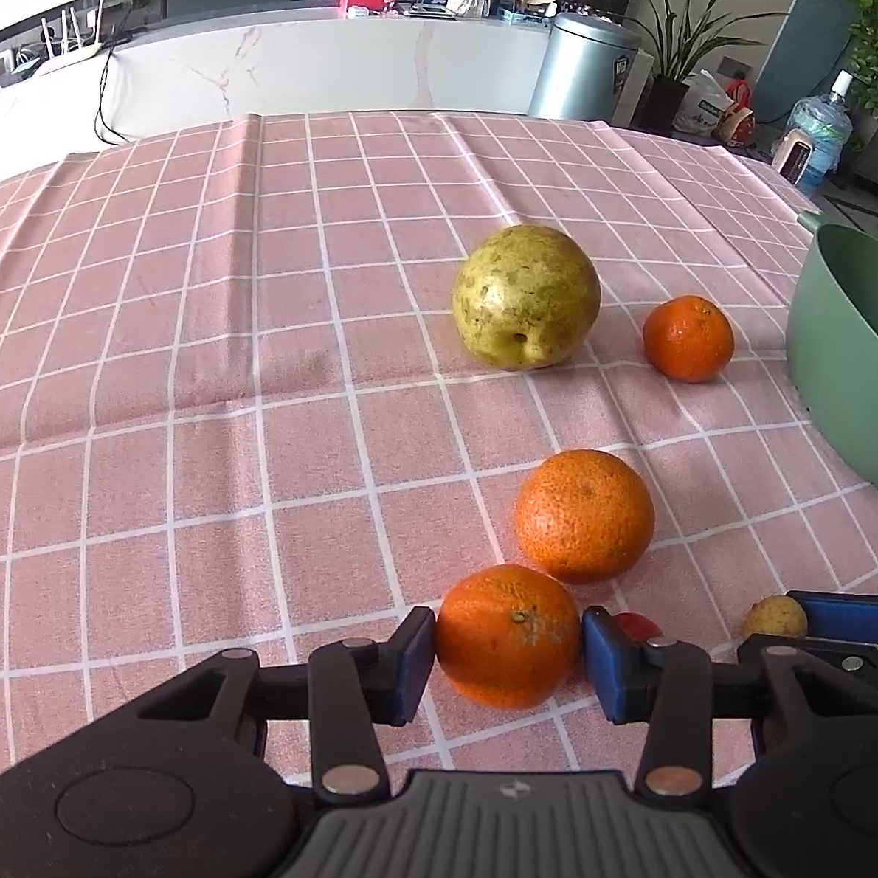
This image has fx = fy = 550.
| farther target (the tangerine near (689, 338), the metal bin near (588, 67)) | the metal bin |
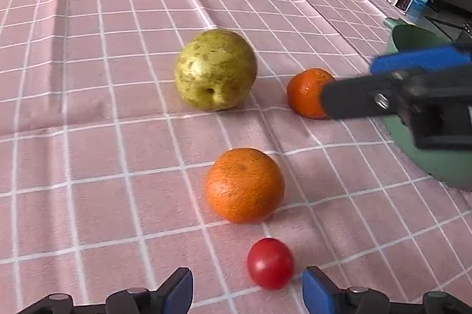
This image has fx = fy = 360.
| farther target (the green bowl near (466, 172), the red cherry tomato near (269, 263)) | the green bowl |
